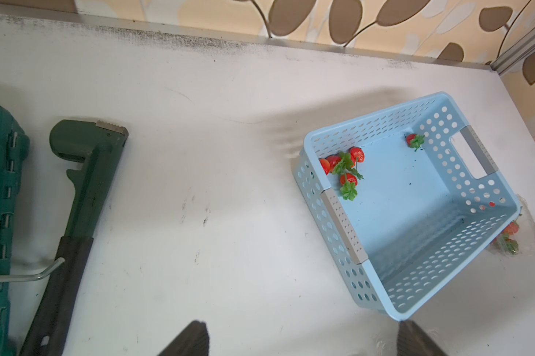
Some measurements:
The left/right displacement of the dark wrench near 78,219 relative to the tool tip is 21.7 cm left.
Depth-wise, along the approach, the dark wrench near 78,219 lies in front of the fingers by 13.8 cm.
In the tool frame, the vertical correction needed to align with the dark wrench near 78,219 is 3.9 cm down.
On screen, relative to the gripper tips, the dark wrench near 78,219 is higher.
